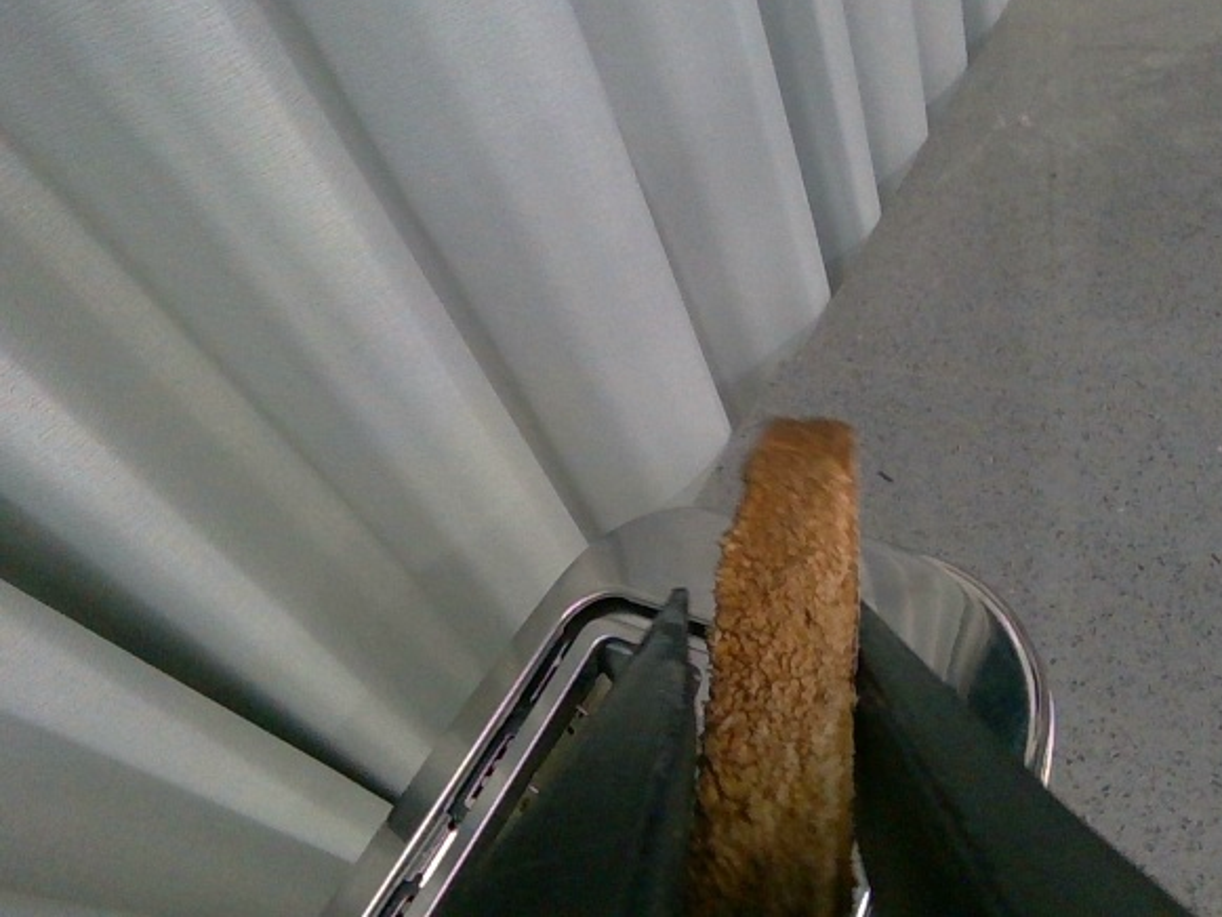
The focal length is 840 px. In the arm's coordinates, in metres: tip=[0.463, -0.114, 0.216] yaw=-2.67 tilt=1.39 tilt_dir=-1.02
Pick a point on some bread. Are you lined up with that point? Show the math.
Bread: at (772, 838)
Spot straight below the gripper: (739, 609)
Gap right in the image ≈ 0.003 m
Gap up in the image ≈ -0.027 m
Image right, in the arm's axes = (cos(yaw), sin(yaw)) = (cos(-2.67), sin(-2.67)) = (-0.891, -0.454)
Image up, in the arm's axes = (-sin(yaw), cos(yaw)) = (0.454, -0.891)
Move = gap right · image right + gap up · image up = 0.003 · (-0.891, -0.454) + (-0.027) · (0.454, -0.891) = (-0.015, 0.023) m
New position = tip + move = (0.463, -0.114) + (-0.015, 0.023) = (0.448, -0.091) m
Length of the move = √((-0.015)² + 0.023²) = 0.027 m
Lined up (within 0.02 m)? 0.027 ≥ 0.02, so no
